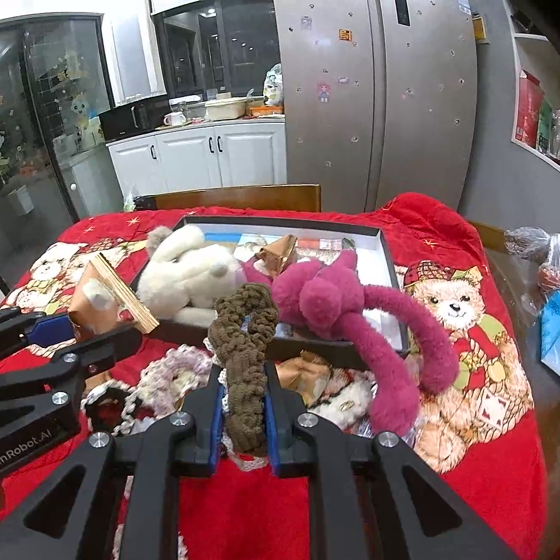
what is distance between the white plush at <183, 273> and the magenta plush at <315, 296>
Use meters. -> 0.125 meters
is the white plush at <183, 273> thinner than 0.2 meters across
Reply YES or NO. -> YES
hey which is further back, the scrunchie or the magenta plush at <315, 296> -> the magenta plush
